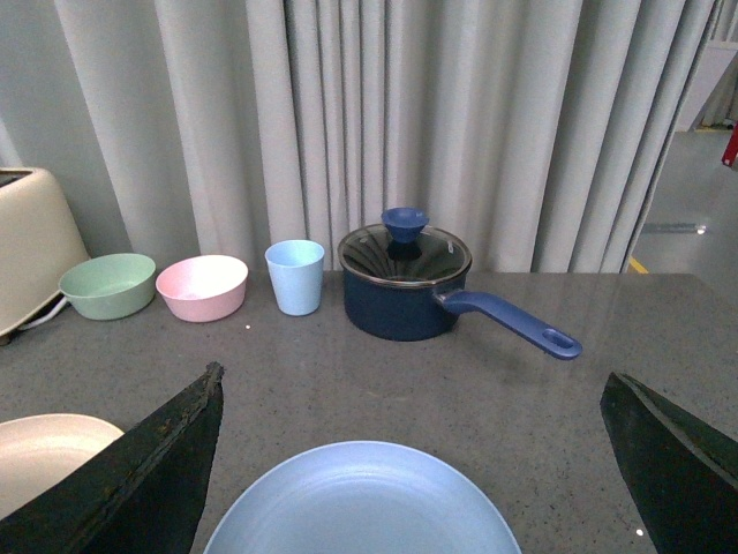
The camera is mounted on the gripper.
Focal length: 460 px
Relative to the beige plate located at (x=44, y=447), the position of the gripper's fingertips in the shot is higher.
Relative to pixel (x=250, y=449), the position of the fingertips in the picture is higher.
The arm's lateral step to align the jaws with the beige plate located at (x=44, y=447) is 297 millimetres left.
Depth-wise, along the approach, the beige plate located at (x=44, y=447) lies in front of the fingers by 199 millimetres.
